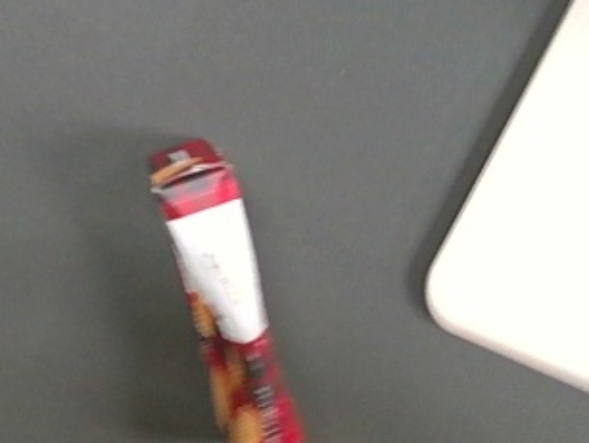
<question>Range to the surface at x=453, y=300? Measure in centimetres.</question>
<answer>~52.6 centimetres</answer>
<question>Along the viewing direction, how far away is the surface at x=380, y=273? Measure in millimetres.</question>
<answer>~512 millimetres</answer>
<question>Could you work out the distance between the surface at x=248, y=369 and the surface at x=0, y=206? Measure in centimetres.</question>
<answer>~19.0 centimetres</answer>
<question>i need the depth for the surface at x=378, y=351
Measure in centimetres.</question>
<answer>~52.7 centimetres</answer>
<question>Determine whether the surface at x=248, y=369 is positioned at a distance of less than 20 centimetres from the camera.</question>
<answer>no</answer>
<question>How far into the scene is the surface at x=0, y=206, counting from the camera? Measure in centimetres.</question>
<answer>~45.1 centimetres</answer>
